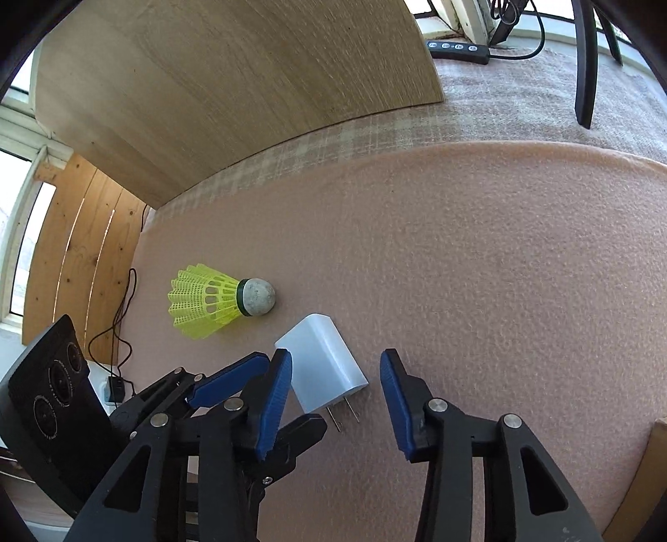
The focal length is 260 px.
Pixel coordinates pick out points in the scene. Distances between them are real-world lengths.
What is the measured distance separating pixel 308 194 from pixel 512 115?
170 millimetres

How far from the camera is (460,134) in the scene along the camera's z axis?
0.14 m

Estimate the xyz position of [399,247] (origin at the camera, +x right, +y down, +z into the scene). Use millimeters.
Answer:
(37, -24, 143)

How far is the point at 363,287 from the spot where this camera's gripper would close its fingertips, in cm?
4.5

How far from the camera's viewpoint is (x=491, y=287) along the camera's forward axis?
112 millimetres

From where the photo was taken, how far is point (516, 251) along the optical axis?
0.11 metres

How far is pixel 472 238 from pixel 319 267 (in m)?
0.10

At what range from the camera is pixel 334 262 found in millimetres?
165

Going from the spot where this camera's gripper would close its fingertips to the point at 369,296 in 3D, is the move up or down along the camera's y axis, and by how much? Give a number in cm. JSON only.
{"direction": "up", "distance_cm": 3.2}

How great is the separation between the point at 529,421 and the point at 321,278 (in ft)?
0.49

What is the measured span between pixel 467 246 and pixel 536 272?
41 mm

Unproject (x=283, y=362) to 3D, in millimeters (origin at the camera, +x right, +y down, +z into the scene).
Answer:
(-22, 31, 103)

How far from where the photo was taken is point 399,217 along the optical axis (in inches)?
5.80

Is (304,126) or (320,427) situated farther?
(304,126)

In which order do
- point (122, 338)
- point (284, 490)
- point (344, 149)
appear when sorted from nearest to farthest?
point (284, 490)
point (344, 149)
point (122, 338)

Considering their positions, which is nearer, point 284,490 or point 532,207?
point 532,207

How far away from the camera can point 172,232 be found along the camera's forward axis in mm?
338

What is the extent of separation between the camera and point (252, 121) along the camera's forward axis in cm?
20.7

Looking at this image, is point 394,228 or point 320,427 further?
point 394,228

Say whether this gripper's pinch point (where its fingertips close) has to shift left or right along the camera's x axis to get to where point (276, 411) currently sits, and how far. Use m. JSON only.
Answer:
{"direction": "left", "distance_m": 0.022}

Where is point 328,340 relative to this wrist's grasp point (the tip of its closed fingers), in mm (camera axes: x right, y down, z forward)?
(-5, -10, 2)

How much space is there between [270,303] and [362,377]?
8.2 cm

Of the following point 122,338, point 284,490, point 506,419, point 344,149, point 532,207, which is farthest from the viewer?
point 122,338

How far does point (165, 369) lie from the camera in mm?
268

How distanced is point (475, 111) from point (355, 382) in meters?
0.20

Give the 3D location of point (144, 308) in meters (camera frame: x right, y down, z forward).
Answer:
(-0.323, 0.034, 0.348)

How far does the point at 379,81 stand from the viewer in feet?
0.48
